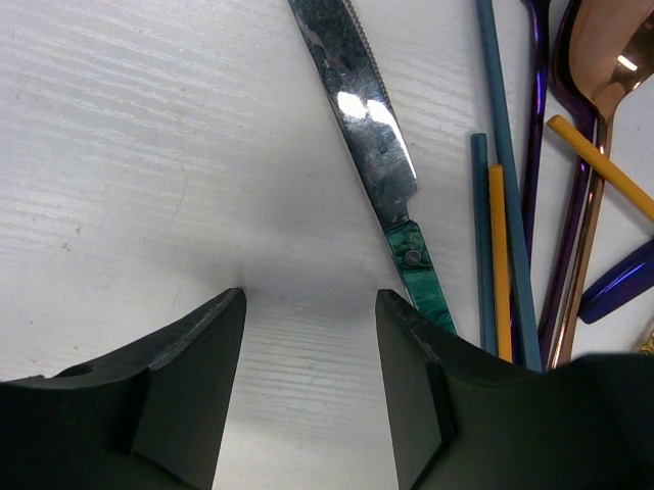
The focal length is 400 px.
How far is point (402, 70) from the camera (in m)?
0.121
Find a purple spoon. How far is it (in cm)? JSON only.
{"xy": [566, 92], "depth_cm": 12.3}
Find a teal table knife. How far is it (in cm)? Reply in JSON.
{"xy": [328, 22], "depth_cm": 11.2}
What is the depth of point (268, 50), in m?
0.115
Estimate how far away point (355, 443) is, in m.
0.185
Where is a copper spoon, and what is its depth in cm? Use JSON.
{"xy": [611, 40], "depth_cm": 10.5}
